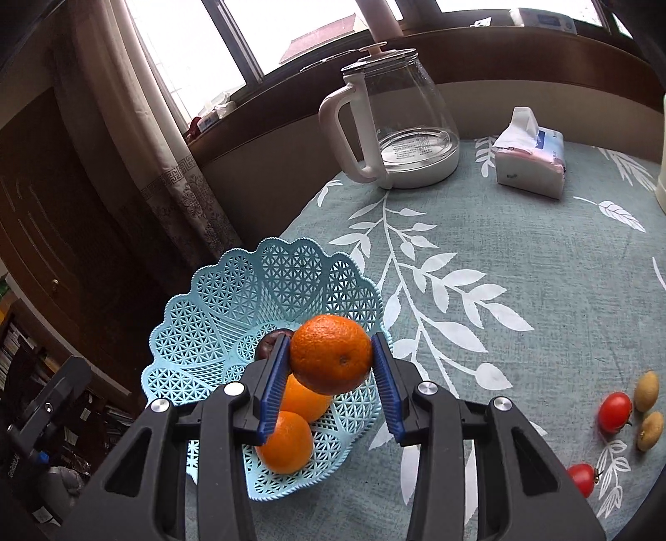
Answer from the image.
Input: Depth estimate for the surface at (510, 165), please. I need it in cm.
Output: 23.1 centimetres.
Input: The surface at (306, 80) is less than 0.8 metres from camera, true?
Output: Yes.
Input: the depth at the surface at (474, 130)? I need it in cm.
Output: 39.6 centimetres.
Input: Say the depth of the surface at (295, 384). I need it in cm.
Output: 16.2 centimetres.
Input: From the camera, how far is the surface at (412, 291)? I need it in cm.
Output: 21.8 centimetres.
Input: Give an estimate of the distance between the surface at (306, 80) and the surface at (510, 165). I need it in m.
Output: 0.475 metres.
